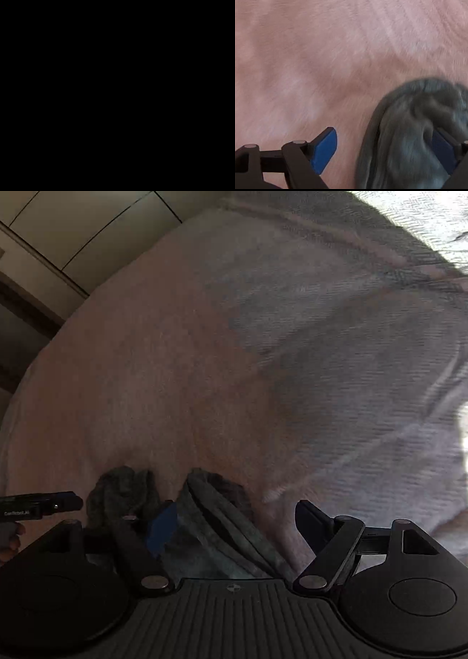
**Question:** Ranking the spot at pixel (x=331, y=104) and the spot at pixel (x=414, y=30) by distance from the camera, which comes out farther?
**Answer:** the spot at pixel (x=414, y=30)

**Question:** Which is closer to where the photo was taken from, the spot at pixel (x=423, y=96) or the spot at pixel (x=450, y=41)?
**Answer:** the spot at pixel (x=423, y=96)

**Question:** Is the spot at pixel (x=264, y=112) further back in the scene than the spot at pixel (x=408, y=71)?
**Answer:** no

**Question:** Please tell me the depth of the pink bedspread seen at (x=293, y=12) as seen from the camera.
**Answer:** 211 millimetres

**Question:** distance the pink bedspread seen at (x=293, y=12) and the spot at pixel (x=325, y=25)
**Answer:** 37 millimetres

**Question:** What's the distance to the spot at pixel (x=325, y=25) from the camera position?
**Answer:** 212 millimetres

